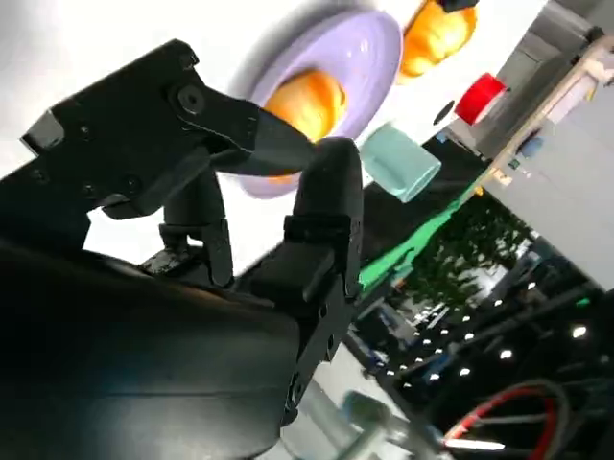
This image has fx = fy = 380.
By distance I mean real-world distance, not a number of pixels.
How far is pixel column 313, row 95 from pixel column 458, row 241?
415 cm.
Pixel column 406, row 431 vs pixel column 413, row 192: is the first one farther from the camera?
Yes.
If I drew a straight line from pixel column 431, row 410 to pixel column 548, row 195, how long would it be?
401 cm.
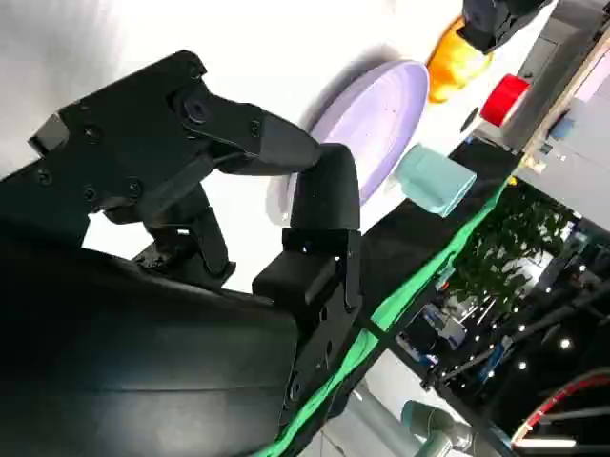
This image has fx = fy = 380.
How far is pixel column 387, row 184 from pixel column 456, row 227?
56 cm.
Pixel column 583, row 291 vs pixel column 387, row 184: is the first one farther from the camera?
Yes.
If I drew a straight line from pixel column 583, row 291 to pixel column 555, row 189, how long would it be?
272 cm.
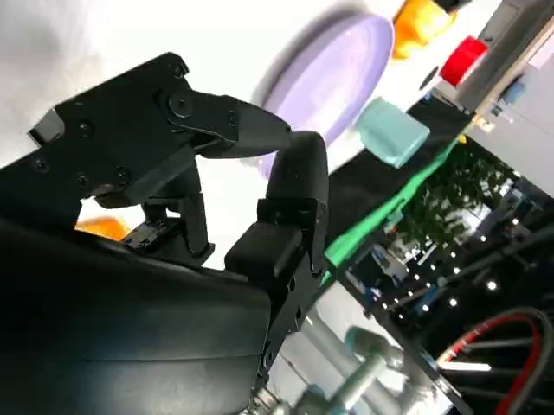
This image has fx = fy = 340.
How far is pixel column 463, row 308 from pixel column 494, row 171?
217 cm.
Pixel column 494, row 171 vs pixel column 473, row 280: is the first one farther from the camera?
No.
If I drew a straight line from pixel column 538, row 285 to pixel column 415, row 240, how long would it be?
171 cm.
